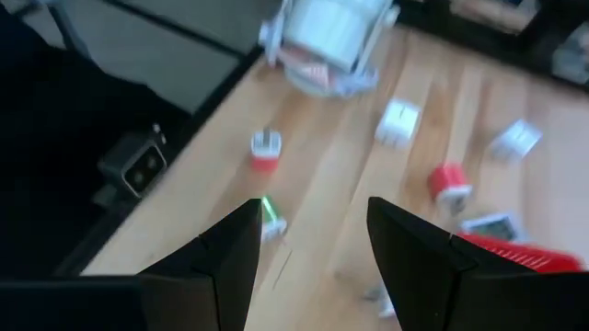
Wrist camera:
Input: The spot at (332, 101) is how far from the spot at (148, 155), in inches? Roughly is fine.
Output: Roughly 9 in
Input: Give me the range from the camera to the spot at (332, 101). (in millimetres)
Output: Roughly 391 mm
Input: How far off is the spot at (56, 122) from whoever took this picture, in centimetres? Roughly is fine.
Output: Roughly 34 cm
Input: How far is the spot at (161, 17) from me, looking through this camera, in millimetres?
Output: Roughly 1556 mm
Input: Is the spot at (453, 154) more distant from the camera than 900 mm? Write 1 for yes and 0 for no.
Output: 0
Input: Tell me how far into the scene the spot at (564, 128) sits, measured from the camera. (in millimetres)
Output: Roughly 415 mm
